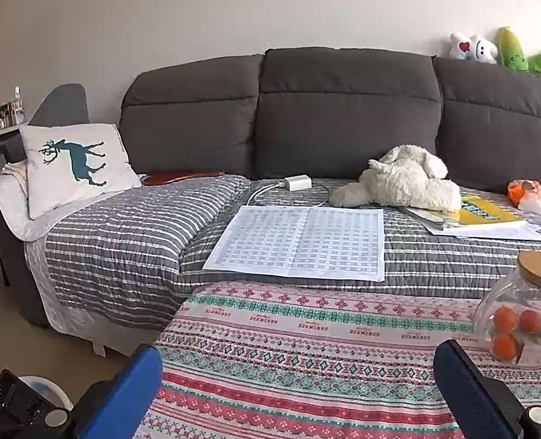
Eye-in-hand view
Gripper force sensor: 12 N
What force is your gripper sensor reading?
12 N
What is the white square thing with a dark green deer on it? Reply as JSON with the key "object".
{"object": "cushion"}
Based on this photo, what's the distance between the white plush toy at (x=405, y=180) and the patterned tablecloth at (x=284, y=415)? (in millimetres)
521 millimetres
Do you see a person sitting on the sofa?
No, nobody is sitting on the sofa.
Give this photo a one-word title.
Lounge
